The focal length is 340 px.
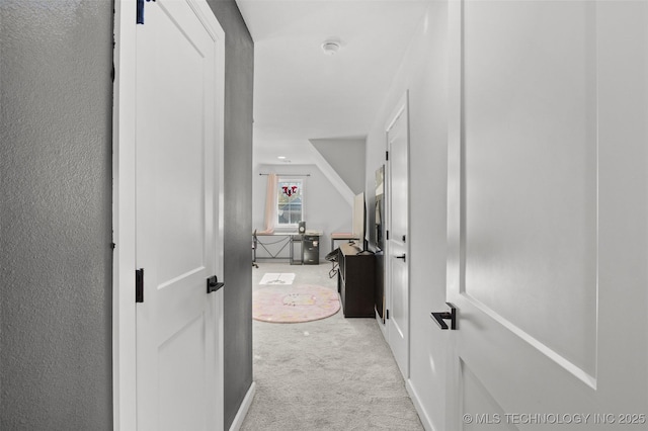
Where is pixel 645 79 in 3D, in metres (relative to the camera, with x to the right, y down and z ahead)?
(0.39, -0.17, 0.42)

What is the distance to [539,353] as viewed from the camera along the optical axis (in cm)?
61

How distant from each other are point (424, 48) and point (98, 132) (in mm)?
1777

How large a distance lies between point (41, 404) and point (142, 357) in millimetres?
313

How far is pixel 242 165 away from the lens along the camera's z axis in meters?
2.00

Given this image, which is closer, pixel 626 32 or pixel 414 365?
pixel 626 32

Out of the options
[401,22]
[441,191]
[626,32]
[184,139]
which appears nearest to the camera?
[626,32]

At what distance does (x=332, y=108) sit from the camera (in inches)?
150

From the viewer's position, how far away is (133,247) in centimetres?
86

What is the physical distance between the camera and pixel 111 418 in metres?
0.81

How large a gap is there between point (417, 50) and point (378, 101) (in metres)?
1.45

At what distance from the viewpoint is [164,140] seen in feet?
3.42

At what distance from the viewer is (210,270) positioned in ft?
4.73

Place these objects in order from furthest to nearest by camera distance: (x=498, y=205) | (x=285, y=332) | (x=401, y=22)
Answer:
(x=285, y=332) > (x=401, y=22) > (x=498, y=205)

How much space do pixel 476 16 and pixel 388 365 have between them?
2.46 meters

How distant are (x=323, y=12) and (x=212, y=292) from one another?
1636 millimetres

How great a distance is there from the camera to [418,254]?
2098 mm

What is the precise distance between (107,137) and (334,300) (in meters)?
4.08

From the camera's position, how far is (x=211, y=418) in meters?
1.45

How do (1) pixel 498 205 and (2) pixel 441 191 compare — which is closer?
(1) pixel 498 205

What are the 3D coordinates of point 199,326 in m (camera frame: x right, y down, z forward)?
(-0.49, 0.44, 1.36)

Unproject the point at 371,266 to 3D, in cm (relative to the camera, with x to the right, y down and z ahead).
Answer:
(54, 58, 390)

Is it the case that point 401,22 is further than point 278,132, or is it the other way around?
point 278,132
